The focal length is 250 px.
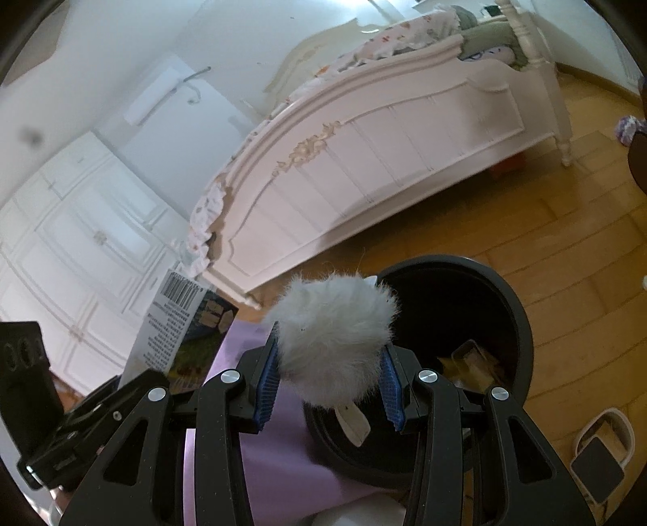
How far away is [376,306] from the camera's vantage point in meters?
0.098

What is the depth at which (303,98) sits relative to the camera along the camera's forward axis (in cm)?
64.9

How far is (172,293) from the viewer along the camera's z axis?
0.130m

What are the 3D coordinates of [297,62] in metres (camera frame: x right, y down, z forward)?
(-0.301, -2.204, 1.966)

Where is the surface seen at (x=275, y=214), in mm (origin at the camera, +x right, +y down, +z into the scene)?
(-209, -238, 1028)

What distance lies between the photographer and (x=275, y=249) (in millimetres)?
1191

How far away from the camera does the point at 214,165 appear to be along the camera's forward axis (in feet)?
8.377

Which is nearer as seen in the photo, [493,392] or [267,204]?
[493,392]

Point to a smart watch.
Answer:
[603, 457]

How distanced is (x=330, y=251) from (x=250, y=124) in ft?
7.458

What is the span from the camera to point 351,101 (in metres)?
0.646

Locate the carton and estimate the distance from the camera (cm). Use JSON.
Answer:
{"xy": [178, 324], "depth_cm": 12.3}

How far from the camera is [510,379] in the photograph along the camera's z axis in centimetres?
30.8

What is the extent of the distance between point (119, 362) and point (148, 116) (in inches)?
104.63

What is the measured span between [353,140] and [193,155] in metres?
2.484

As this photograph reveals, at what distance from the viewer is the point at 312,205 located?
97.9 centimetres

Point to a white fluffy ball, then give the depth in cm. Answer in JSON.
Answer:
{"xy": [336, 324], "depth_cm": 9.1}

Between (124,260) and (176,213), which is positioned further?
(176,213)

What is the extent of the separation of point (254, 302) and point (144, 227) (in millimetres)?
1663

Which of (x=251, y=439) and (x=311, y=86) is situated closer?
(x=251, y=439)
